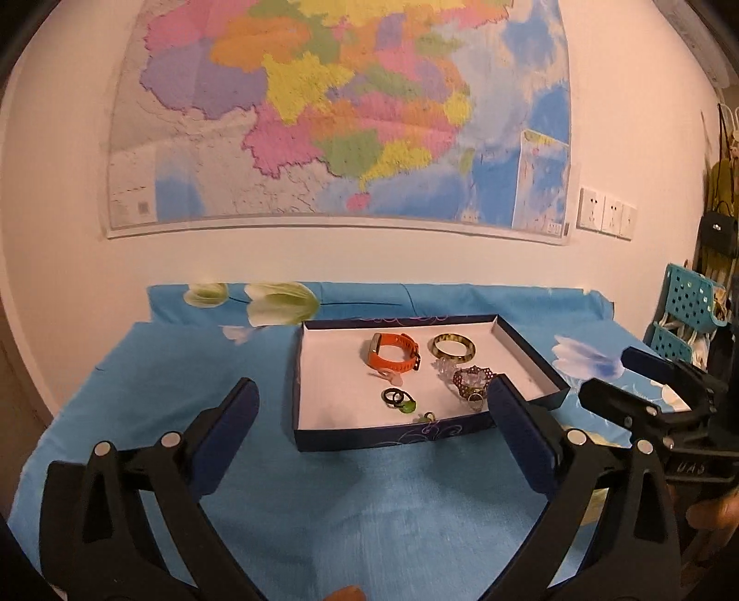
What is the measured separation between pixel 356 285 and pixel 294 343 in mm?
147

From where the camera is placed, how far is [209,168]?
0.365 metres

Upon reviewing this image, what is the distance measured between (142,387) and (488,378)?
1.360 ft

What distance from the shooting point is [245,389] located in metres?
0.097

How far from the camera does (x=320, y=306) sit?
0.453 meters

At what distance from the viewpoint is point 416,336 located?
0.397 metres

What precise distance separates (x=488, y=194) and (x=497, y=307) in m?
0.203

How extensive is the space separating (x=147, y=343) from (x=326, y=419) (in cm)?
29.6

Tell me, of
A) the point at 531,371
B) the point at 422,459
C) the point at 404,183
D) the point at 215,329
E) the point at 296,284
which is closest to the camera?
the point at 422,459

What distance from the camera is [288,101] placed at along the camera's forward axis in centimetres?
34.1

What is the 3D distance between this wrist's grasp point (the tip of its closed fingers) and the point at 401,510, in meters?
0.136

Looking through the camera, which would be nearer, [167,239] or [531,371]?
[531,371]

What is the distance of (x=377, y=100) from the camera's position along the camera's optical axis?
35.3 centimetres

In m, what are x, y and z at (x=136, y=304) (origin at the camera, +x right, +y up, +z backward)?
(-0.477, -0.014, -0.431)

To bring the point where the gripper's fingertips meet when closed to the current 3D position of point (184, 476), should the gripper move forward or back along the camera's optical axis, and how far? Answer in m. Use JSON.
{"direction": "back", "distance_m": 0.078}

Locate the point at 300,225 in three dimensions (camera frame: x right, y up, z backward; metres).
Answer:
(-0.110, 0.112, -0.424)

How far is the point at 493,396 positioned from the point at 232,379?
0.284m

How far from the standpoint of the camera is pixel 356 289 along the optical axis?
46.0 cm

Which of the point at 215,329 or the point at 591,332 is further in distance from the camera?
the point at 591,332

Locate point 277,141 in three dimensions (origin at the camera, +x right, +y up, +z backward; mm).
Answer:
(-142, 236, -366)

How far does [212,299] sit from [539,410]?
1.564 ft

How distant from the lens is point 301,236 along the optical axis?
43.1 cm

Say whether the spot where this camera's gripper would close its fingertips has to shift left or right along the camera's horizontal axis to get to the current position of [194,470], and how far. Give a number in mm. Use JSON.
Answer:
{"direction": "left", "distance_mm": 49}

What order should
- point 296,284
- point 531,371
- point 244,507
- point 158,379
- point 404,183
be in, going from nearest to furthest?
point 244,507, point 158,379, point 531,371, point 404,183, point 296,284

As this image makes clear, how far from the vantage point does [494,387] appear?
0.103 meters

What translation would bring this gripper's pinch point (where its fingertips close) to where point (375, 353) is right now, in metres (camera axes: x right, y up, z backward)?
(0.005, -0.030, -0.196)

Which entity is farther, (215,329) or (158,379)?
(215,329)
